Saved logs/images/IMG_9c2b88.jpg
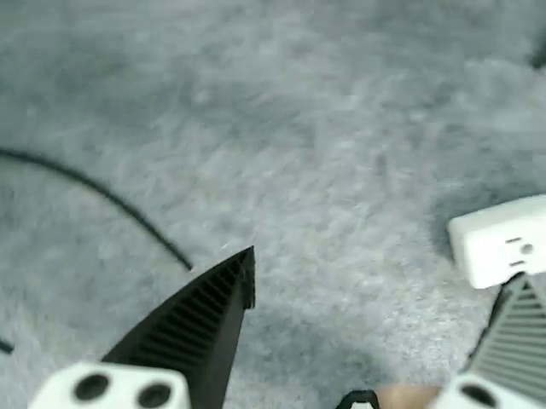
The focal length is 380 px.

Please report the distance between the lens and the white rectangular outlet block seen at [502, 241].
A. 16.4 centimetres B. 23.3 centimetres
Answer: A
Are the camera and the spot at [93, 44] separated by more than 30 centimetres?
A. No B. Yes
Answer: A
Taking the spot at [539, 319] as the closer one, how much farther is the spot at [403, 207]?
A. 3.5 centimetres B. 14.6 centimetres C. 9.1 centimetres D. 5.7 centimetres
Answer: C
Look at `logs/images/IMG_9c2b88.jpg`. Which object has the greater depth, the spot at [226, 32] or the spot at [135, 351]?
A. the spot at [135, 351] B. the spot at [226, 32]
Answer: B
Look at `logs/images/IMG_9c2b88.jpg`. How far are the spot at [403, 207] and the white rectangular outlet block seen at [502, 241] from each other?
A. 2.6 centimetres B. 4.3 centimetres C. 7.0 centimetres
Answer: B
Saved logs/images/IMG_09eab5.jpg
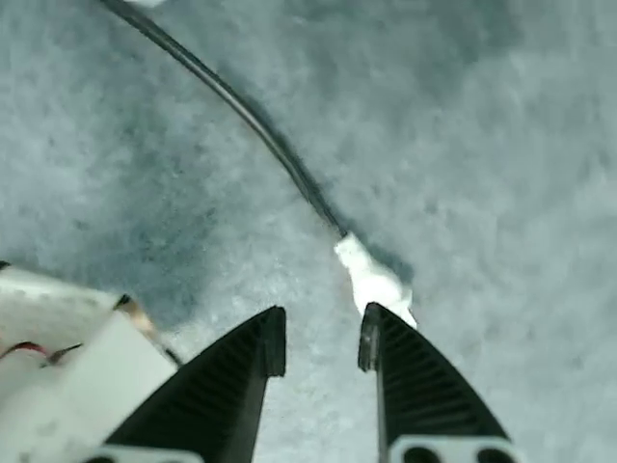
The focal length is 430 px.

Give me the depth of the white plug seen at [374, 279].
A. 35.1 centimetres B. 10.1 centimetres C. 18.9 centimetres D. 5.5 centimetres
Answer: C
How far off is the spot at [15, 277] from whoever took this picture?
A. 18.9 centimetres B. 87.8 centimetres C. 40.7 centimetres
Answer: A
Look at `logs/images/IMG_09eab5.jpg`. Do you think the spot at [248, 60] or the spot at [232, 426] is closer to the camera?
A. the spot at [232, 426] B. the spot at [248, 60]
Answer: A
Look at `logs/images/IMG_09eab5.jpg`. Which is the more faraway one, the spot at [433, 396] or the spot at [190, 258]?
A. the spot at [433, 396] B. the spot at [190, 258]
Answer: B
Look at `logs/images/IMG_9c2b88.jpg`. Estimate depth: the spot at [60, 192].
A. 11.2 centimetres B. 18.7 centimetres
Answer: B
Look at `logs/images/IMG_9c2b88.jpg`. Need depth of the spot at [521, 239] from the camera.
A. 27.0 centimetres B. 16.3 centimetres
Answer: B
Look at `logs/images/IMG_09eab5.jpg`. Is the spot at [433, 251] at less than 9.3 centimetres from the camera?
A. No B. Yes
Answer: A
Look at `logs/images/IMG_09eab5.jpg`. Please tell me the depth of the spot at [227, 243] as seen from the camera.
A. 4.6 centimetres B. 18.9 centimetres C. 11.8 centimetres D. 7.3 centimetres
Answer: B
